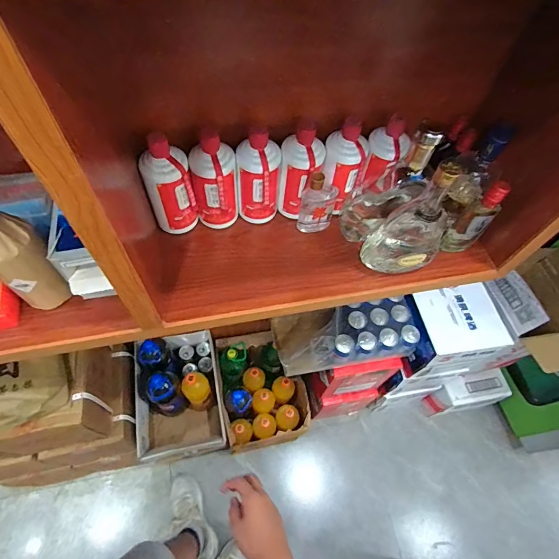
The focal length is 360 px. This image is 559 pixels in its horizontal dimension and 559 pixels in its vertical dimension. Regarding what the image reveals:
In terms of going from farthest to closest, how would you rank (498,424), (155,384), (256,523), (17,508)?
(498,424), (17,508), (155,384), (256,523)

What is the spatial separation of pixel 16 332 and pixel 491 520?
5.622 ft

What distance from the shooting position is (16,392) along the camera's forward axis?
0.74m

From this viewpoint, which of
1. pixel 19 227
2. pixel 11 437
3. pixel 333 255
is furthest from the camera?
pixel 11 437

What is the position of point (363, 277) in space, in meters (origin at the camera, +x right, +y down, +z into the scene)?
(0.151, -0.003, 0.642)

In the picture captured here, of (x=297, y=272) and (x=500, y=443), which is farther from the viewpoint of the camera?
(x=500, y=443)

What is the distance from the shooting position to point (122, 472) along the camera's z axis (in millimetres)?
1334

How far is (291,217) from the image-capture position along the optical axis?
691mm

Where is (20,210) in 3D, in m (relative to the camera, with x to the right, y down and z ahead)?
(-0.395, -0.106, 0.545)

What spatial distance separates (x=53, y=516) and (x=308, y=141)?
1.50 metres

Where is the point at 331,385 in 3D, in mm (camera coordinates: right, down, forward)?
(160, 327, 1105)

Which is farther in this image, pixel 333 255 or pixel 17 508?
pixel 17 508

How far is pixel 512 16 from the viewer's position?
521 mm

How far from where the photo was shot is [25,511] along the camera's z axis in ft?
4.09

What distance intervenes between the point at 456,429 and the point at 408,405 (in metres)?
0.22

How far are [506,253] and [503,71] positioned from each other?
0.981 ft

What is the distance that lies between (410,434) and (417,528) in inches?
12.79

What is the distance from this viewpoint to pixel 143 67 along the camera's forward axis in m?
0.48

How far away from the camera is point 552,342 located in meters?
1.19

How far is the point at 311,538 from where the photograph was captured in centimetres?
124.9

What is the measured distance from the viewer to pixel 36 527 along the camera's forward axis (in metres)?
1.23

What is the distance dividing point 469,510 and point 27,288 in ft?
5.47

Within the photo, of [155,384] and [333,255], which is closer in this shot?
[333,255]
